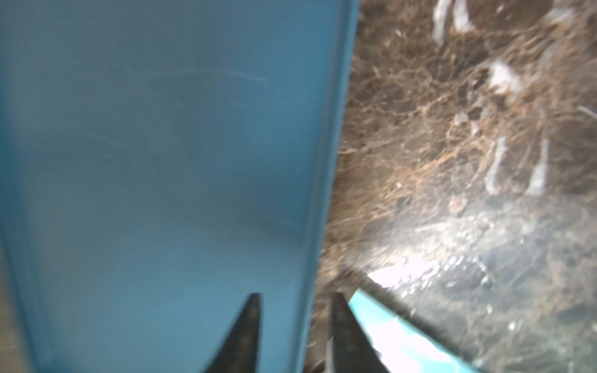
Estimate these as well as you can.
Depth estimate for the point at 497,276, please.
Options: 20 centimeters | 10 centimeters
10 centimeters

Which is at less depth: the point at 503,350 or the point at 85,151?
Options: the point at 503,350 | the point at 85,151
the point at 503,350

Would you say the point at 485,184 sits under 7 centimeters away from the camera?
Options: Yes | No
No

